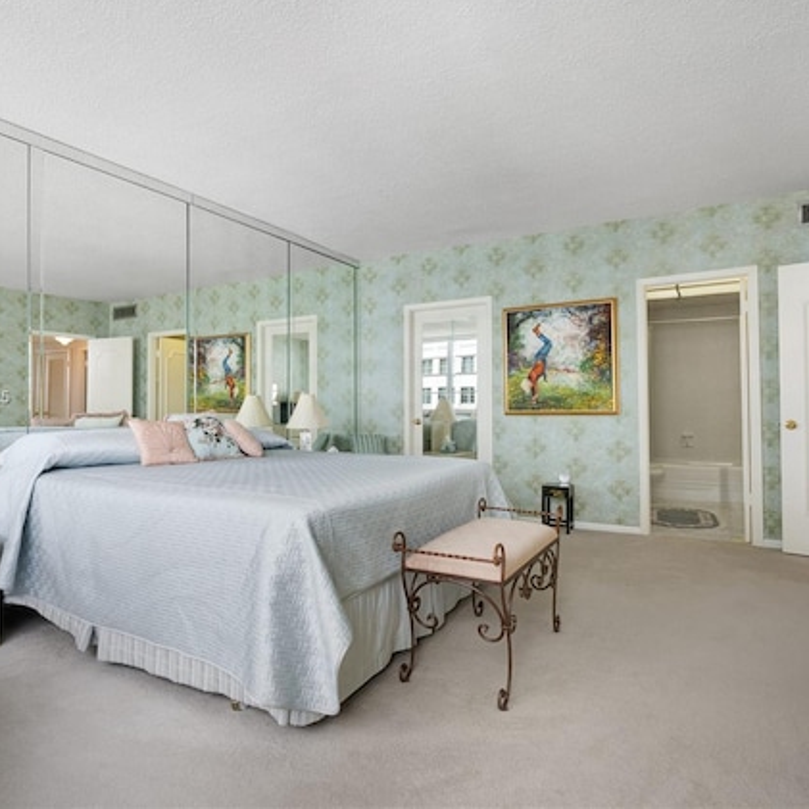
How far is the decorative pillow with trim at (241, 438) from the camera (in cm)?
378.1
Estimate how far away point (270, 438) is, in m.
4.254
